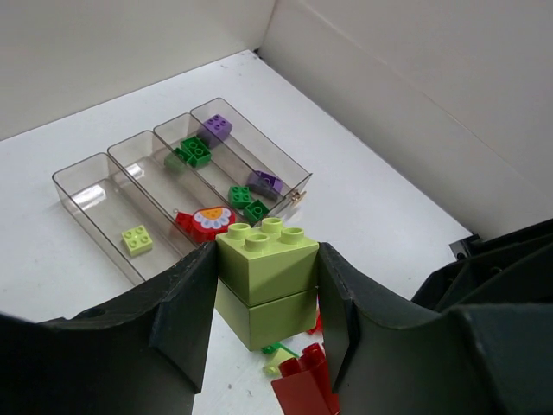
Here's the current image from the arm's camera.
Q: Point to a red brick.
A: (306, 386)
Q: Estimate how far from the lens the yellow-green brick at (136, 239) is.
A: 467 millimetres
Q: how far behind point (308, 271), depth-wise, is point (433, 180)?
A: 645 millimetres
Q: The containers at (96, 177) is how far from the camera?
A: 507 millimetres
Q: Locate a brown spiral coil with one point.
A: not in frame
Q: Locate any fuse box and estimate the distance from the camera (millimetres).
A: not in frame
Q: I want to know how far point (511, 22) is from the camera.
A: 550 millimetres
